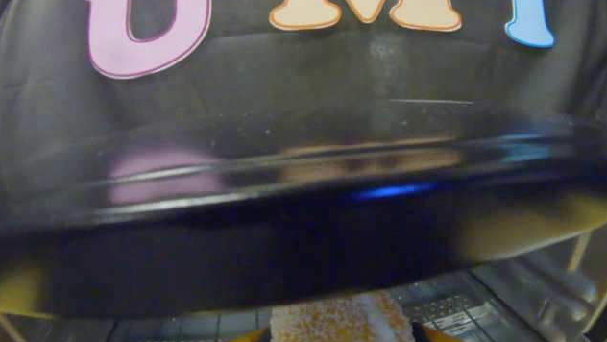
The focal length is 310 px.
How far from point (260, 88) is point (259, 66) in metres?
0.043

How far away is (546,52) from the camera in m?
0.509

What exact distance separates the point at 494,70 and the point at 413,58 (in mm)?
184

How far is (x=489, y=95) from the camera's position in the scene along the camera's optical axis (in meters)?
0.539

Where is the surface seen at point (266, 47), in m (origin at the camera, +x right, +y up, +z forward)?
(-0.067, 0.235, 0.484)

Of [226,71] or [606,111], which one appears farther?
[606,111]

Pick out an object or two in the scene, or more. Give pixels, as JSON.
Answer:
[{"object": "toaster oven", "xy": [306, 237]}]

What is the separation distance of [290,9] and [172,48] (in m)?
0.208

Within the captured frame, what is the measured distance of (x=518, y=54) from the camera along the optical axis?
511mm

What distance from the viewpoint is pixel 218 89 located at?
0.499 metres

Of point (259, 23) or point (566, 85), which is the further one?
point (566, 85)

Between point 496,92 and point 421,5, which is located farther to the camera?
point 496,92

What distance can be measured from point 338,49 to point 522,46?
15.89 inches

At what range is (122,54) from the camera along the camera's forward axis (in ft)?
1.512

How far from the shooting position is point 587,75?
534mm

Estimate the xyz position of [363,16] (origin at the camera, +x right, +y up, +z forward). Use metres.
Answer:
(0.090, 0.309, 0.476)

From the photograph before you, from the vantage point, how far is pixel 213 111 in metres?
0.510

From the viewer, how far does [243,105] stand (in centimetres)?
51.1
